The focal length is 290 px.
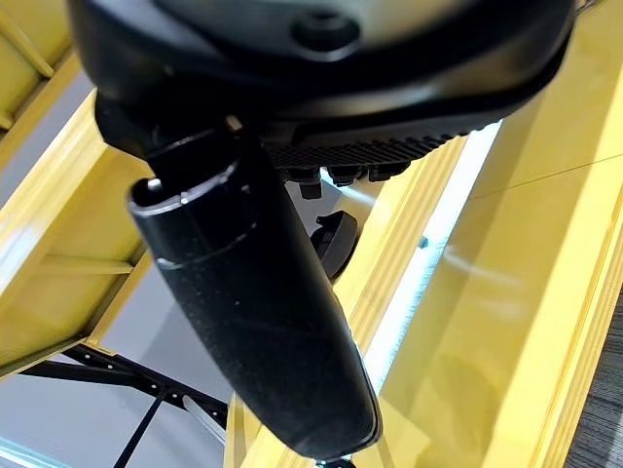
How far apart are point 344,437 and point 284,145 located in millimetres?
74

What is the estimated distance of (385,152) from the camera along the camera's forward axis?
71 mm

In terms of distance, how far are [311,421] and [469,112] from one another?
74mm

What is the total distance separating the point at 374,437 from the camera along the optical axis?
8.5cm

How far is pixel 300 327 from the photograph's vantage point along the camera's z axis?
0.060 m

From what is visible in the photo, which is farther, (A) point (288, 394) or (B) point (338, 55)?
(A) point (288, 394)

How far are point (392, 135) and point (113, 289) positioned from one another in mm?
831

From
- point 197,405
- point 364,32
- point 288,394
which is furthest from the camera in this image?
point 197,405

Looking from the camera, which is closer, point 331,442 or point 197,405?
point 331,442

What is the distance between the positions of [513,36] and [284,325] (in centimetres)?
6.1

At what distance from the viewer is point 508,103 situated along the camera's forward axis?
0.175ft

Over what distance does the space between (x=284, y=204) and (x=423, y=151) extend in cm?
3.8

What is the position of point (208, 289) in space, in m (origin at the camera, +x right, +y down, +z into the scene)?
(-0.019, 0.009, 0.054)

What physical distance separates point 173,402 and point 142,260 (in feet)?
1.188

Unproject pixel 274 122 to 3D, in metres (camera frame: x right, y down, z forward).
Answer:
(-0.007, -0.023, 0.055)

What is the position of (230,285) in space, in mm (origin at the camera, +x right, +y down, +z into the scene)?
(-15, 8, 54)

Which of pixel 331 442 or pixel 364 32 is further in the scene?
pixel 331 442

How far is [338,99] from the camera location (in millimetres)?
50

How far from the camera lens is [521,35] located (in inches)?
1.68

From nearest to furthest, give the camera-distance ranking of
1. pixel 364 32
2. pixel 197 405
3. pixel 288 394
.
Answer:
pixel 364 32
pixel 288 394
pixel 197 405

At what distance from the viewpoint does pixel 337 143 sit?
0.065 meters

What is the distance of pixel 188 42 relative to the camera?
4.1 cm

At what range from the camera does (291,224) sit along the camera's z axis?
0.194 ft
